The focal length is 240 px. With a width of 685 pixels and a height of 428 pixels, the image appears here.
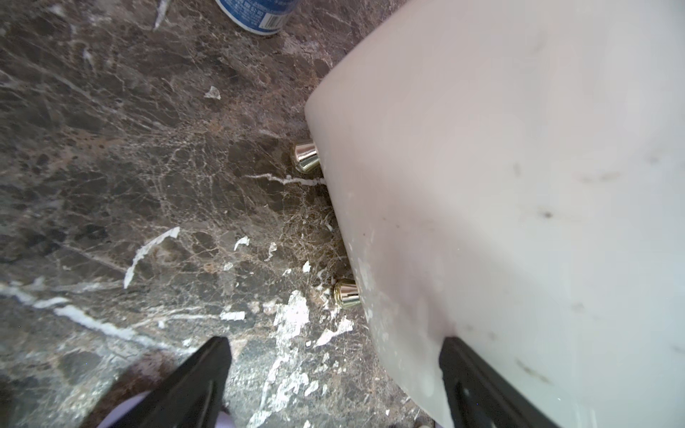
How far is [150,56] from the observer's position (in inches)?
5.86

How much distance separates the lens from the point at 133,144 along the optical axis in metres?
0.14

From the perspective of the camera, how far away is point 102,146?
0.14m

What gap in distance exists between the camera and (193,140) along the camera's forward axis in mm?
163

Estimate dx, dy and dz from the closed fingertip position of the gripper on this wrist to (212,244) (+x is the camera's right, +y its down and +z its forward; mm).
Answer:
(-87, -30, 76)

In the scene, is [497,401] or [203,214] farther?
[203,214]

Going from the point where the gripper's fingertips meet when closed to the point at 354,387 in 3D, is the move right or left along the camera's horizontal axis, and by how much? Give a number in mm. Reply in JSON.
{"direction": "right", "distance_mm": 20}

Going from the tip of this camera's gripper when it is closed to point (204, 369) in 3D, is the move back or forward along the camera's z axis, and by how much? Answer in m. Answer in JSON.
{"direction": "back", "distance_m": 0.017}

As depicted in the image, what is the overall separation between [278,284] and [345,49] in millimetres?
222

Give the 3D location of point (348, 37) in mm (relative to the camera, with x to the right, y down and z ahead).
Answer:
(14, -167, 243)

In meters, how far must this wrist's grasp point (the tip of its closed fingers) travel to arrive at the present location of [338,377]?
0.18

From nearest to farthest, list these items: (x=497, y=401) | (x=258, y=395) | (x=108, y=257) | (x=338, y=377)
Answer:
1. (x=497, y=401)
2. (x=108, y=257)
3. (x=258, y=395)
4. (x=338, y=377)

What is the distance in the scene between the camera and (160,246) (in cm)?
15.3

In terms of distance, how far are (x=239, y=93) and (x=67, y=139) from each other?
0.10 meters

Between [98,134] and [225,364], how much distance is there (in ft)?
0.46

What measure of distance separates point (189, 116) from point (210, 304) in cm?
12.2

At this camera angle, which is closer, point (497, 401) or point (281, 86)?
point (497, 401)

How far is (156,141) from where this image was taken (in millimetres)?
152

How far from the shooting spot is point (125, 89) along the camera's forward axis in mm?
142

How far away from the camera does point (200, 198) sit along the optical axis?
0.17m

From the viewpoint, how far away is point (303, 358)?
8.46 inches

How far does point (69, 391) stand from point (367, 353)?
0.23 metres

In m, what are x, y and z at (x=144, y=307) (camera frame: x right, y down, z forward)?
(-0.118, 0.055, 0.149)

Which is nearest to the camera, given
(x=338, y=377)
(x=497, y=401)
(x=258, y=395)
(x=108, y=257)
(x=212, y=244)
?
(x=497, y=401)

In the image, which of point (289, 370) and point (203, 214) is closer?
point (203, 214)

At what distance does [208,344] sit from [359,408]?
0.24 metres

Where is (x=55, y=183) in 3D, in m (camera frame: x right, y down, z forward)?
(-0.148, -0.015, 0.126)
